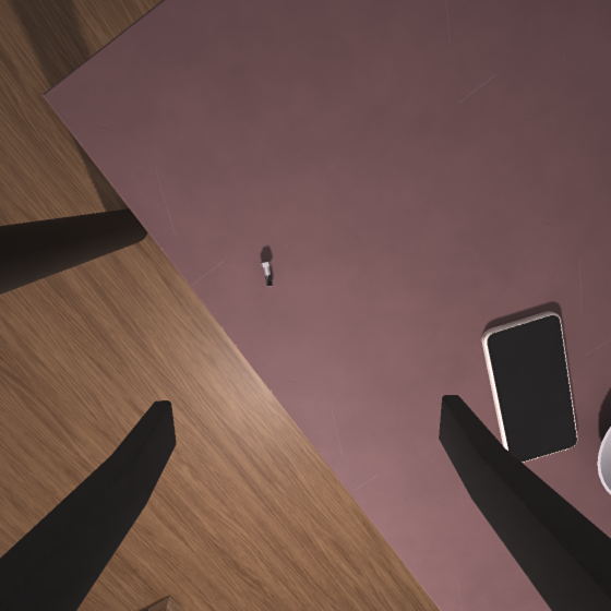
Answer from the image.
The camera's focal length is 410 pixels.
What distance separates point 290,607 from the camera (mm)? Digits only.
1471

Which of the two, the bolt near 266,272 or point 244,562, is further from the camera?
point 244,562

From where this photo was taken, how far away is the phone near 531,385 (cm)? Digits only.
41

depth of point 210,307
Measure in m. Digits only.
0.38

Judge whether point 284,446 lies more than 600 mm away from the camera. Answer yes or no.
Yes

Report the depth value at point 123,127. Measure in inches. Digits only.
13

